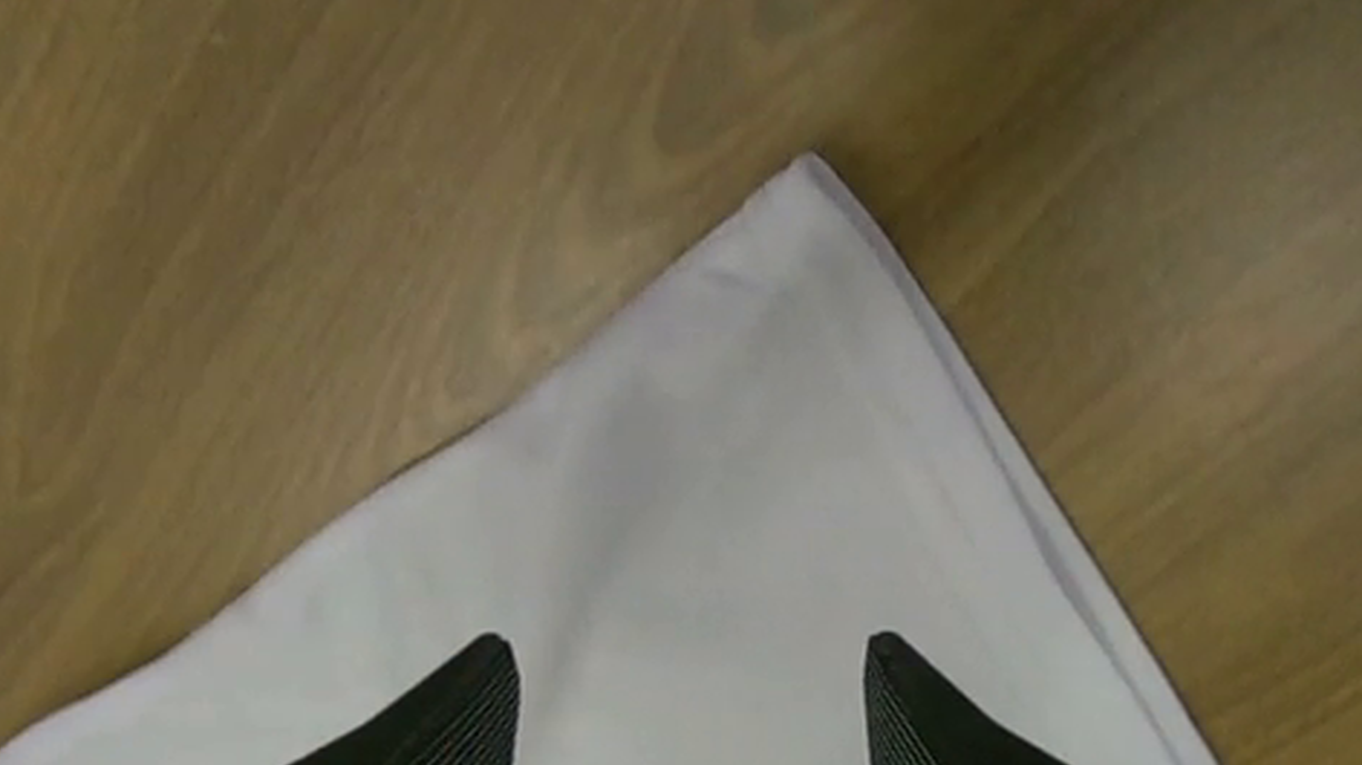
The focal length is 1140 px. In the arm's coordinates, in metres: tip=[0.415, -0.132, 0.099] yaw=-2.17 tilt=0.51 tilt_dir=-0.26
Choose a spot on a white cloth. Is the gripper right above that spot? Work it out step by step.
White cloth: at (769, 474)
Spot straight below the gripper: (774, 452)
Error right in the image ≈ -0.001 m
Error up in the image ≈ -0.006 m
Image right, in the arm's axes = (cos(yaw), sin(yaw)) = (cos(-2.17), sin(-2.17)) = (-0.564, -0.826)
Image up, in the arm's axes = (-sin(yaw), cos(yaw)) = (0.826, -0.564)
Move = error right × image right + error up × image up = -0.001 × (-0.564, -0.826) + (-0.006) × (0.826, -0.564) = (-0.004, 0.004) m
Target = tip + move = (0.415, -0.132) + (-0.004, 0.004) = (0.411, -0.128) m
Distance to move = √((-0.004)² + 0.004²) = 0.006 m
Lined up (within 0.02 m)? 0.006 < 0.02, so yes
